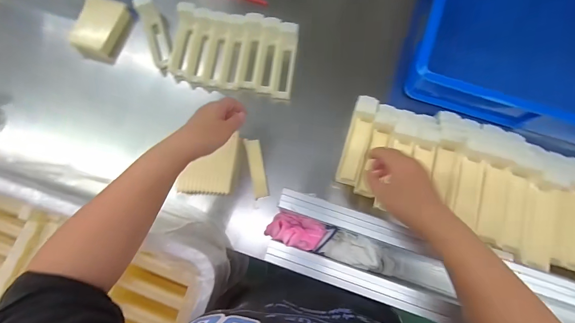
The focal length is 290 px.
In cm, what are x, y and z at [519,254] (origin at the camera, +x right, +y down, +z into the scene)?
(33.8, 13.5, 41.7)

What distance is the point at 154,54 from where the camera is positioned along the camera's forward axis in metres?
0.600

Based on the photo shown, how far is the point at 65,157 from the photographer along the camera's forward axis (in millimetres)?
534

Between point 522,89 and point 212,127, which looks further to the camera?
point 522,89

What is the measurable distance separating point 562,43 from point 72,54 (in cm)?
108.0

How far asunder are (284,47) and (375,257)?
1.427 feet

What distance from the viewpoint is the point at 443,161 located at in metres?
0.471

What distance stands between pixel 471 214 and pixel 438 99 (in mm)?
234

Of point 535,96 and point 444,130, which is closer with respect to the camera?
point 444,130

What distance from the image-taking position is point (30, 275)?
0.264 m

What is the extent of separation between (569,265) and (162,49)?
2.688ft

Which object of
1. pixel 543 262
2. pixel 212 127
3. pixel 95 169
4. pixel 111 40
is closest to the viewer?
pixel 212 127

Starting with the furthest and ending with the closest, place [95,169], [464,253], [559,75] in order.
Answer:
[559,75], [95,169], [464,253]

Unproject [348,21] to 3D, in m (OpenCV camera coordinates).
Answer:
(0.437, -1.012, 2.069)

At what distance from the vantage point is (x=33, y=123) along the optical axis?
1.734 ft

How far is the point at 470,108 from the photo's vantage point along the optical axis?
0.552 m

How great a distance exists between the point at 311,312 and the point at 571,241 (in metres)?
0.420

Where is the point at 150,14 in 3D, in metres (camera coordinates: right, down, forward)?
(-0.282, -0.303, 0.597)

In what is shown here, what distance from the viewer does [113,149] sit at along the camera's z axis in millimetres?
584

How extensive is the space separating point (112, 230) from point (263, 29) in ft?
1.507

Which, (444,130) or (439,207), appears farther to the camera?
(444,130)

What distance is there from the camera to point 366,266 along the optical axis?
1.278 feet

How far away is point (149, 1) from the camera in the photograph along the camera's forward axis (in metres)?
0.589
